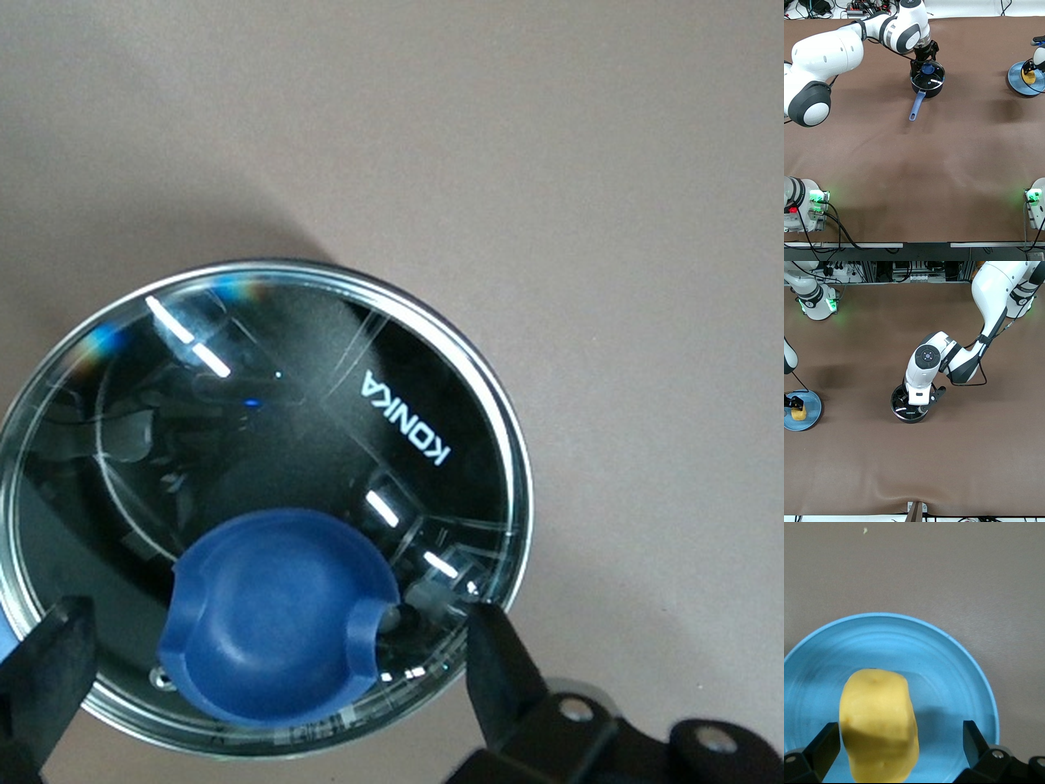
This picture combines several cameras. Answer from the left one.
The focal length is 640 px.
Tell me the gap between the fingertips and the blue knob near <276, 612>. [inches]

0.5 inches

